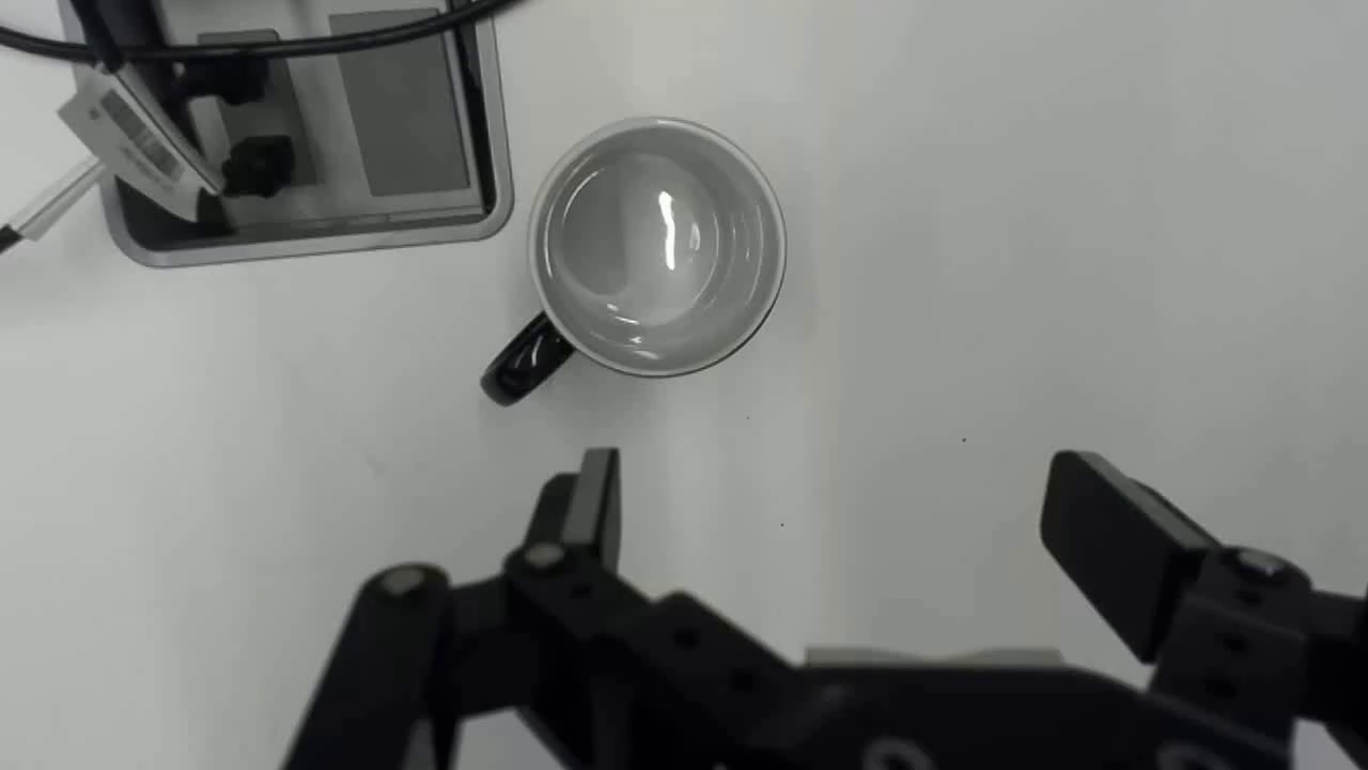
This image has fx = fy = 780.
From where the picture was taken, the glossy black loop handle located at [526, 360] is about 26 cm away.
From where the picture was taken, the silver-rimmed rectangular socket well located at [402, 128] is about 33 cm away.
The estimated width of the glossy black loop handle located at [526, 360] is 2 cm.
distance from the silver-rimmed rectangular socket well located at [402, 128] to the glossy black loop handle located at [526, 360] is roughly 14 cm
